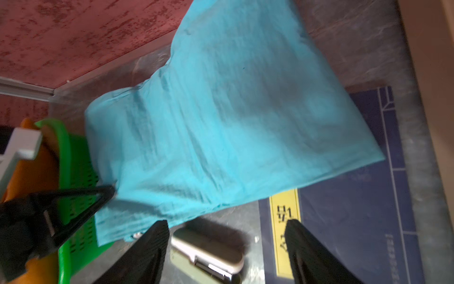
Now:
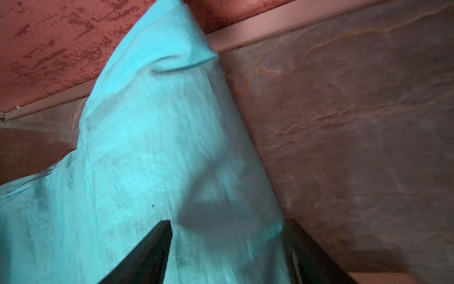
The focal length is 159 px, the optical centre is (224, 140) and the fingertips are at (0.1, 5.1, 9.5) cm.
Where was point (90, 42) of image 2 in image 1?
[152, 11]
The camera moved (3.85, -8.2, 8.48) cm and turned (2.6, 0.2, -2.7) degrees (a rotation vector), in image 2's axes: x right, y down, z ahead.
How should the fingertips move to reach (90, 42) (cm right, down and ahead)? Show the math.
In image 1: (152, 11)
Lens distortion: small
Corrected for the turn = (152, 11) rotated by (-2.6, -0.2, 2.7) degrees = (160, 19)
Disparity in x = 160 - 90 = 70 px
Pixels from centre = 160 - 224 = -64 px
Depth = (focal length * move right - pixels from centre * move ahead) / disparity = (159 * 3.85 - (-64) * 8.48) / 70 = (612.15 - (-542.72)) / 70 = 1154.87 / 70 = 16.5 cm
Right of the camera ~ -13.9 cm
Down from the camera ~ -9.4 cm
From the fingertips = (right, down, depth) - fingertips = (-13.9, -9.4, 16.5) - (0.1, 5.1, 9.5) = (-14.0, -14.5, 7.0) cm
Would closing now pinch that exact spot? no
